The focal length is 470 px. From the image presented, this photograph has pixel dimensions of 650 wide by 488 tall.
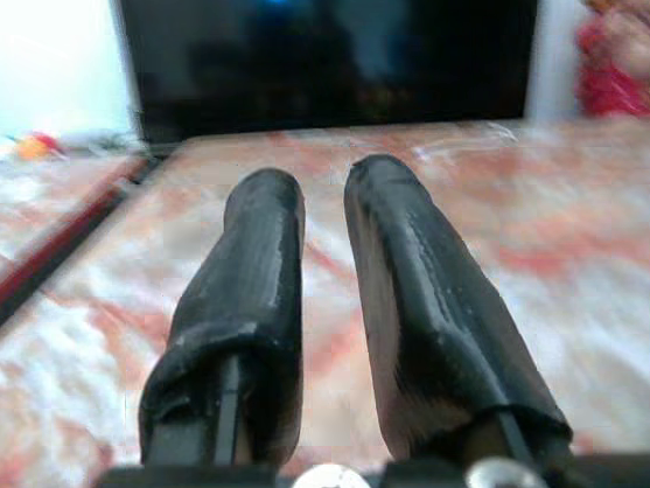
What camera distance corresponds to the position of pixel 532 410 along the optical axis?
6.8 centimetres

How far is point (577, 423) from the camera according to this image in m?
0.256

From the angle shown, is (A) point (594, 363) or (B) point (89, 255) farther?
(B) point (89, 255)

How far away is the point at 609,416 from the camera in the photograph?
0.852 feet

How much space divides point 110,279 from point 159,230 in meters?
0.108

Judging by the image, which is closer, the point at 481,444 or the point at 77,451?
the point at 481,444

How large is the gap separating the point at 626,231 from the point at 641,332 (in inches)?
7.50

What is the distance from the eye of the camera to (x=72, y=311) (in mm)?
368

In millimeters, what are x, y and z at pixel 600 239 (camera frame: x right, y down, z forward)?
(266, -4, 460)

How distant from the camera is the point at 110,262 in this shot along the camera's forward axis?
1.453 feet

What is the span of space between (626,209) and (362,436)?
444mm

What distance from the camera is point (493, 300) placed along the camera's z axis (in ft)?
0.248

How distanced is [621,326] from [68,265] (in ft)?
1.588

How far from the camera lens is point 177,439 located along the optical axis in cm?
6.7

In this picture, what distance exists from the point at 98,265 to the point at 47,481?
0.239 meters

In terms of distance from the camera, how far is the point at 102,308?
36.9 cm

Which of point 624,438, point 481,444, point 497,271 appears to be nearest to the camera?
point 481,444

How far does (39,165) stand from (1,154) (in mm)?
638

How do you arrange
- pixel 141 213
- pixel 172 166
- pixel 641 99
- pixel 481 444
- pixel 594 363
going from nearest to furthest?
pixel 481 444 → pixel 594 363 → pixel 141 213 → pixel 172 166 → pixel 641 99

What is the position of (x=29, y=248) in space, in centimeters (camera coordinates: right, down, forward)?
(-32.3, 0.4, 50.2)

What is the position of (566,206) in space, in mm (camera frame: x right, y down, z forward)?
(276, -44, 542)

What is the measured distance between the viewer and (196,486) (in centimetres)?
5.1

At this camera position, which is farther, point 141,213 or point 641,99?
point 641,99
